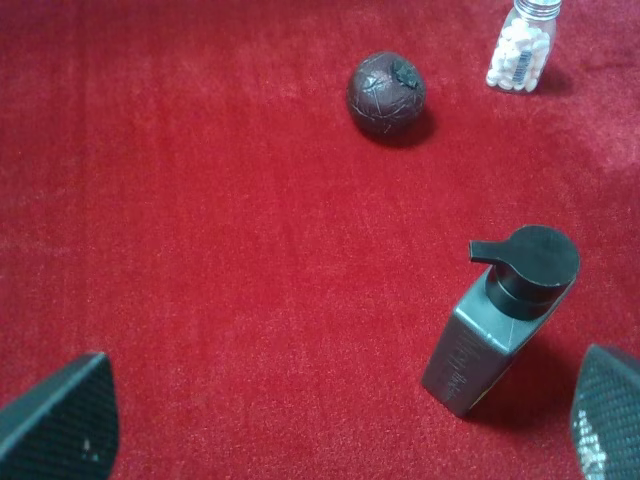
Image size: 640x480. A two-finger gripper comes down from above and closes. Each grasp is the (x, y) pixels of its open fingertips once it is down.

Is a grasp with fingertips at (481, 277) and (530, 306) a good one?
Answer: No

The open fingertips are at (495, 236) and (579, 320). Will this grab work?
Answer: Yes

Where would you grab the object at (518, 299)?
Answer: [[442, 254], [574, 331]]

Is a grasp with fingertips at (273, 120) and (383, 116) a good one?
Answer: No

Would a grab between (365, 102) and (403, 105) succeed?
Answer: No

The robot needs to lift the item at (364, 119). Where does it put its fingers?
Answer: [[332, 96], [437, 111]]

